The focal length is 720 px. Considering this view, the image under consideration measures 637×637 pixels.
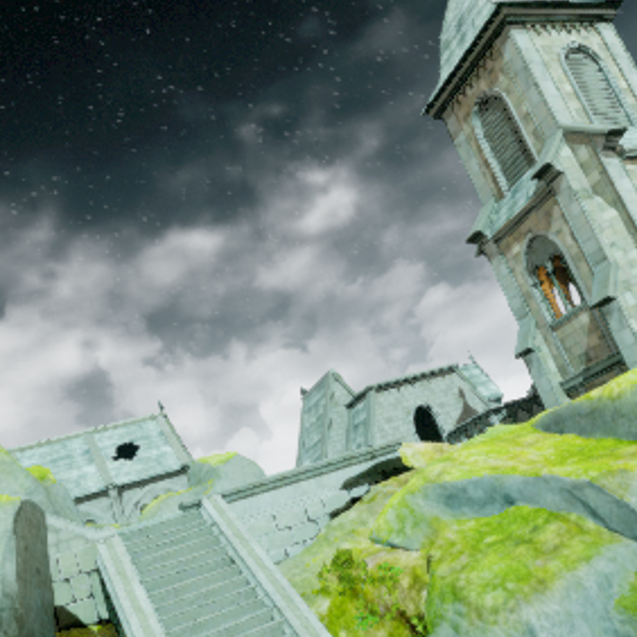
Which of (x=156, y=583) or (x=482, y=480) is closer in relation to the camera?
(x=156, y=583)

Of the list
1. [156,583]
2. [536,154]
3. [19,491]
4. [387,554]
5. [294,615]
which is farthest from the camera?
[536,154]

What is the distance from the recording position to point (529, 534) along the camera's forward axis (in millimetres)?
14217

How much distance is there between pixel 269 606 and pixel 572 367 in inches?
619

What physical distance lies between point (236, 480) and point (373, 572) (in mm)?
12480

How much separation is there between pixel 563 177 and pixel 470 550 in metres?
14.3

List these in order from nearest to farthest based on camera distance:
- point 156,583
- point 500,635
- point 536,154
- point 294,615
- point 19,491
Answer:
point 500,635 → point 294,615 → point 156,583 → point 19,491 → point 536,154

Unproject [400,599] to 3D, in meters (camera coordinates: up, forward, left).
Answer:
(-5.59, 14.04, -1.61)

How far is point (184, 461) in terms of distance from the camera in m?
53.6

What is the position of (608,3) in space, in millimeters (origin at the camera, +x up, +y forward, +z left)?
(11663, 28041, -10806)

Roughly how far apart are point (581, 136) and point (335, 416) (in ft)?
80.4

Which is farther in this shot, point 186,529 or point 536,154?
point 536,154

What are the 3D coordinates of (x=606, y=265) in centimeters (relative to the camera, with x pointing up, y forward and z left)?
(157, 2315, -902)

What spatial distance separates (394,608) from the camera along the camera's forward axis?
13678 mm

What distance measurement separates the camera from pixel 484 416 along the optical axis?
30.3 meters

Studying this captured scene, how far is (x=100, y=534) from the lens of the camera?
15557 mm

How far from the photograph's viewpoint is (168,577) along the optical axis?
47.2 ft

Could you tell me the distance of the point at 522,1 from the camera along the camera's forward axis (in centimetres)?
2681

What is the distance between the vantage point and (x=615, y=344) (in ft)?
76.8

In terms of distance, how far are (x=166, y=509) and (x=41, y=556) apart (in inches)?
513

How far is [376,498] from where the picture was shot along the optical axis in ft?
59.0

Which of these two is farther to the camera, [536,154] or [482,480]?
[536,154]

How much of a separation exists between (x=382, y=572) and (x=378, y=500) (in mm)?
3361
